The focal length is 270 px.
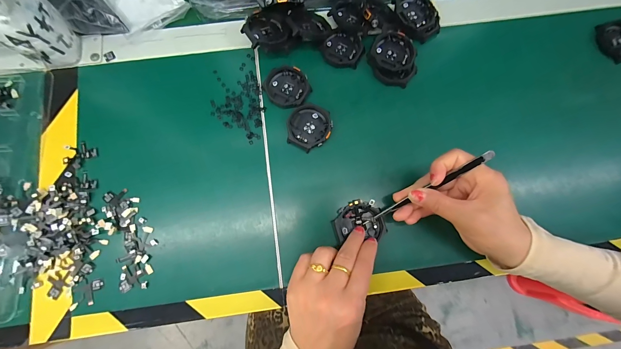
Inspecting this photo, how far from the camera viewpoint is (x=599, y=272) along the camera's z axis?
229 mm

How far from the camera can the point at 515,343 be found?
97.7 cm

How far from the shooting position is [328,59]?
12.64 inches

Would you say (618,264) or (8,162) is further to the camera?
(8,162)

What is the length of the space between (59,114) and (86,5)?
0.13m

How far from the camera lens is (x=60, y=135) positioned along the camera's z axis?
30.2 centimetres

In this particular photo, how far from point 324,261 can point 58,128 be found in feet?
1.10

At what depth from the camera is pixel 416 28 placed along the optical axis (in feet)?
1.04

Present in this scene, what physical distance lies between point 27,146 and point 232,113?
0.755ft

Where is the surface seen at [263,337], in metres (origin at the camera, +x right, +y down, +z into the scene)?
(-0.074, 0.254, 0.415)

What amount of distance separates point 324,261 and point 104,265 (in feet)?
0.75

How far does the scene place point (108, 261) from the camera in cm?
27.6

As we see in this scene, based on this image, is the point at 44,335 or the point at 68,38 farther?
the point at 68,38

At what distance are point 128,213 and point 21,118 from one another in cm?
17.0

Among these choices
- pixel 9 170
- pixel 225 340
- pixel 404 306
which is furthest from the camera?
pixel 225 340

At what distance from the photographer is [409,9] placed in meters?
0.33

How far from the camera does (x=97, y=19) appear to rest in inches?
12.19

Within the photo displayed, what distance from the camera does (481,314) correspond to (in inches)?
38.76

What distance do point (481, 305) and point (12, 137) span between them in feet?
4.27

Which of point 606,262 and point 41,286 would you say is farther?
point 41,286

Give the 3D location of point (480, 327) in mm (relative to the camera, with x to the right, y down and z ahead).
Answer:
(622, 561, 976)

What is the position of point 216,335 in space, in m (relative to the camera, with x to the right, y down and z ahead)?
(-0.340, 0.579, 0.958)

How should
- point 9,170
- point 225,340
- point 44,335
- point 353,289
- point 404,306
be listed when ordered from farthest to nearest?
point 225,340, point 404,306, point 9,170, point 44,335, point 353,289
